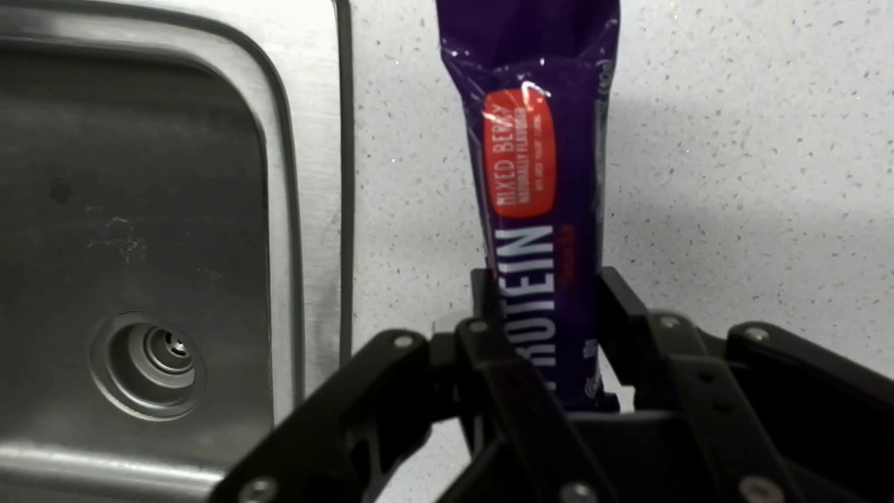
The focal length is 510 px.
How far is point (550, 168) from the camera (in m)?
0.136
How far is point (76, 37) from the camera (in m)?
0.268
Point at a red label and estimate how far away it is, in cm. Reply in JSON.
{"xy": [519, 137], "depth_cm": 13.3}
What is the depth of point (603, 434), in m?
0.091
